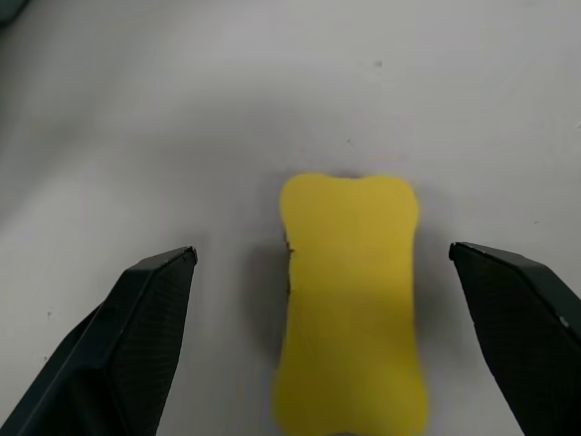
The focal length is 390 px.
Tell me the distance between the camera and the point at column 341, row 421. In mm, please. Answer in JSON.
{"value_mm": 85}
Estimate the distance between the camera and the small yellow block-shaped eraser near column 351, row 305. In mm, please. Answer in JSON.
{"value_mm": 93}
What distance is the point at column 337, row 332 from the camera at in mm? Answer in JSON.
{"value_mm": 90}
